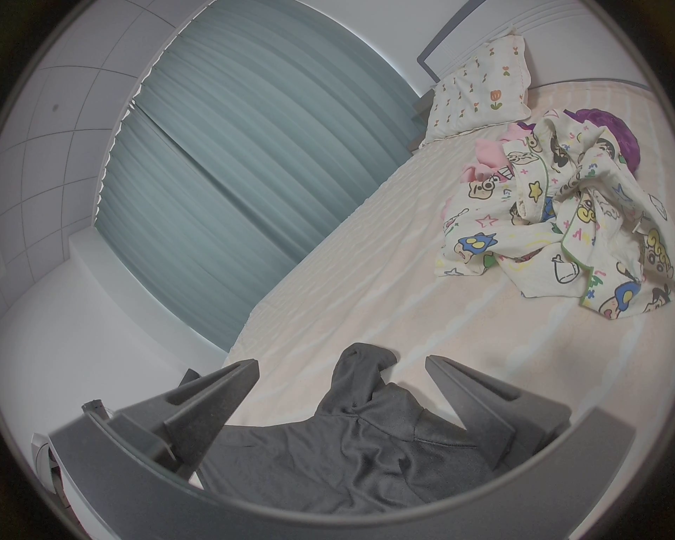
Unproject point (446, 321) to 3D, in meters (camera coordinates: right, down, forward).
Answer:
(0.131, 0.061, 0.195)

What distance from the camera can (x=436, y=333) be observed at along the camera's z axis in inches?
7.64

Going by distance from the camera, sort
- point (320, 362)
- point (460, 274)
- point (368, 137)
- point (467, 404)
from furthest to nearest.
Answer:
point (368, 137), point (320, 362), point (460, 274), point (467, 404)

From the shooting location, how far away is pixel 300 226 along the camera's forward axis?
56.04 inches

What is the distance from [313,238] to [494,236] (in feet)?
4.53

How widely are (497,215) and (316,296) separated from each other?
0.48 m

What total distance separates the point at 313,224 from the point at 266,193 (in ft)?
1.44

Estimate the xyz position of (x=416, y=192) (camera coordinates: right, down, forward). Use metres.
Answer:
(0.251, -0.248, 0.527)

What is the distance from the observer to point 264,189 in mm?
1277

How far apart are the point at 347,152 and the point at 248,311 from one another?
1.76m

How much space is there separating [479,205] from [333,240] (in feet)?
2.41

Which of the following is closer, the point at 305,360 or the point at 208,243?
the point at 305,360

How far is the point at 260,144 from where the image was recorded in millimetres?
1125

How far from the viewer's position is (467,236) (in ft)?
0.61

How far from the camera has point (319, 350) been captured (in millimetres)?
343

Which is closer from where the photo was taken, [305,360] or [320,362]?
[320,362]

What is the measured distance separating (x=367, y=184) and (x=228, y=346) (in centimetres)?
243.0

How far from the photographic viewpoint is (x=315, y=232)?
1447 mm

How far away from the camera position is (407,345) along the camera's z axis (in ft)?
0.71

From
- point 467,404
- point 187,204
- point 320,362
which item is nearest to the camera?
point 467,404

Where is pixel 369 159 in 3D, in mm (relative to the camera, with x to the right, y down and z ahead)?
(239, -819, 1217)

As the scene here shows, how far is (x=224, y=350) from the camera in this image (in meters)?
2.06

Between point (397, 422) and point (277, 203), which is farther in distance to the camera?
point (277, 203)
